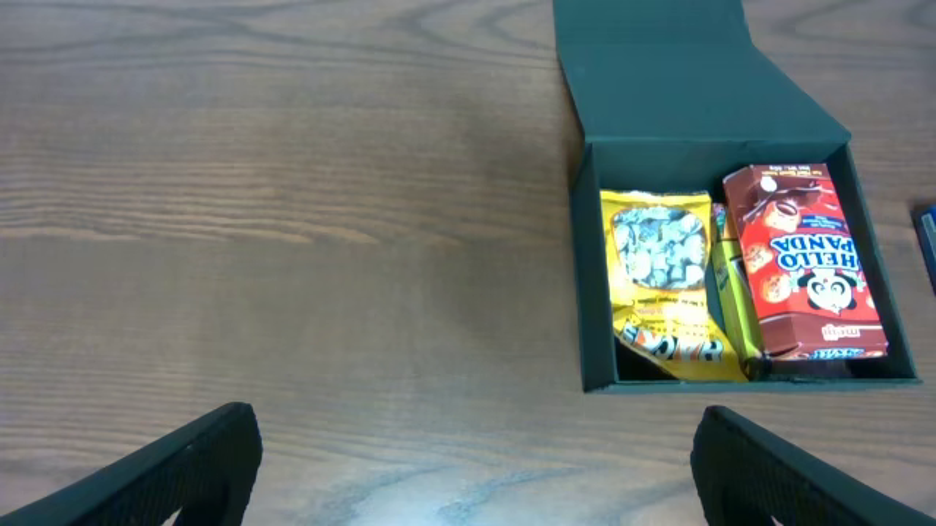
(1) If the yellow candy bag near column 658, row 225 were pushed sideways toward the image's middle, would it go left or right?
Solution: left
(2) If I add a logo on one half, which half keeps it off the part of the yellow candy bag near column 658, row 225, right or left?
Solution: left
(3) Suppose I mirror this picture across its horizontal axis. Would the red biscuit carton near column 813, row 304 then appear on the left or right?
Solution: right
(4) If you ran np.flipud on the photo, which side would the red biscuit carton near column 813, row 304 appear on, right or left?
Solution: right
